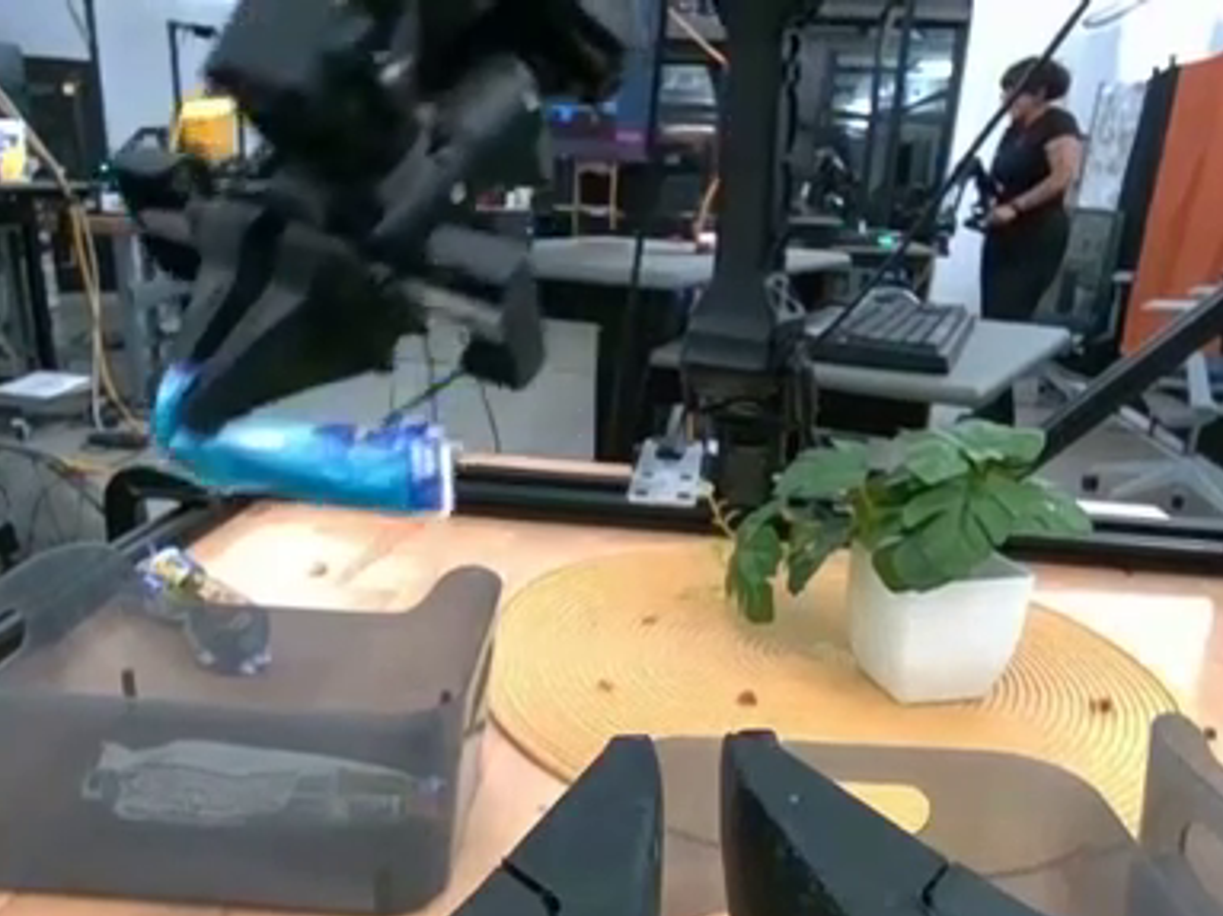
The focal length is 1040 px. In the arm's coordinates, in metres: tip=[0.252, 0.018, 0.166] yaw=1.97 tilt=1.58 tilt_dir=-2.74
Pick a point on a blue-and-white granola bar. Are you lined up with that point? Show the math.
Blue-and-white granola bar: at (308, 464)
Going straight down, the gripper lands: below the image
Gap right in the image: about -0.101 m
Gap up in the image: about 0.235 m
Image right, in the arm's axes = (cos(yaw), sin(yaw)) = (cos(1.97), sin(1.97)) = (-0.389, 0.921)
Image up, in the arm's axes = (-sin(yaw), cos(yaw)) = (-0.921, -0.389)
Move = gap right * image right + gap up * image up = -0.101 * (-0.389, 0.921) + 0.235 * (-0.921, -0.389) = (-0.177, -0.184) m
New position = tip + move = (0.252, 0.018) + (-0.177, -0.184) = (0.075, -0.166) m
Distance to move = sqrt((-0.177)^2 + (-0.184)^2) = 0.255 m
Lined up (within 0.02 m)? 0.255 >= 0.02, so no
